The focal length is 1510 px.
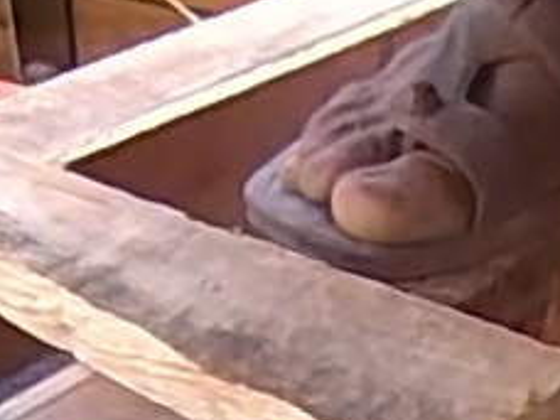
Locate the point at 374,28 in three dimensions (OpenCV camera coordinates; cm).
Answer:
(4.1, -7.9, 66.3)

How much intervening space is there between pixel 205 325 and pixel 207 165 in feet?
0.668

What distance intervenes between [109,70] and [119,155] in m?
0.066

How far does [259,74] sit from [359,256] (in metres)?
0.191

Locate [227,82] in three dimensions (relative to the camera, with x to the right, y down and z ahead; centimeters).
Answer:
(-2.1, -5.2, 61.7)

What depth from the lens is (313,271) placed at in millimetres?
427

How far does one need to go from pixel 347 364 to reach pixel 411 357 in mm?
17

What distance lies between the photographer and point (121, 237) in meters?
0.449

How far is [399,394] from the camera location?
14.53 inches

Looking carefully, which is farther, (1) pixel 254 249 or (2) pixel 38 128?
(2) pixel 38 128

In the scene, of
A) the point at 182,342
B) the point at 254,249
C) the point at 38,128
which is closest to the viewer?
the point at 182,342

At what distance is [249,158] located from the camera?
0.613 meters

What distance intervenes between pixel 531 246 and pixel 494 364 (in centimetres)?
10.1

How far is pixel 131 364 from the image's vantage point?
1.324 ft

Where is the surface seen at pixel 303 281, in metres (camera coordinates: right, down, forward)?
(0.007, 0.020, 0.420)

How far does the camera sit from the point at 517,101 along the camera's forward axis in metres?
0.476

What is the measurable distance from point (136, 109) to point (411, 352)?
23.1cm

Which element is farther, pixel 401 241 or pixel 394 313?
pixel 401 241

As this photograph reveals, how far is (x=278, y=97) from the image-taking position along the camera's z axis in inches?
24.70

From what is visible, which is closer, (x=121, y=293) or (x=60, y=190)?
(x=121, y=293)

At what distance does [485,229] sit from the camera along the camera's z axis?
0.460 meters

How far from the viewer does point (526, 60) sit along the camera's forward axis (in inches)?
19.06

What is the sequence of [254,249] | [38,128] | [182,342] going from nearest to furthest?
[182,342]
[254,249]
[38,128]
